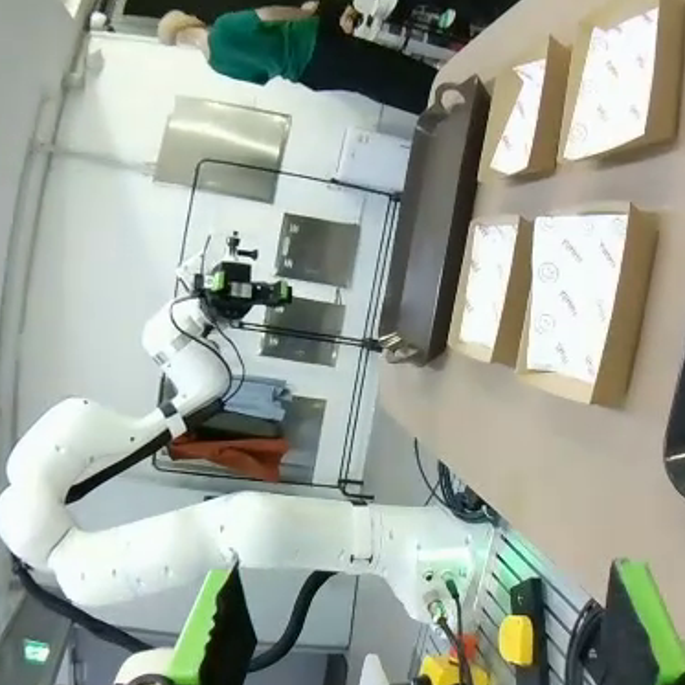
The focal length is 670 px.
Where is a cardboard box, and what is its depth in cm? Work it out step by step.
Location: (496, 263)
Edge pixels: (481, 361), (507, 218)
Apparent size = sqrt((507 - 481)^2 + (361 - 218)^2) = 145 px
True size: about 14.7 cm
Distance = focal length * true size / apparent size = 670 * 14.7 / 145 = 67.9 cm
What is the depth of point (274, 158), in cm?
415.3
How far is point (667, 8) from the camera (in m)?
0.418
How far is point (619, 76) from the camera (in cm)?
47.2
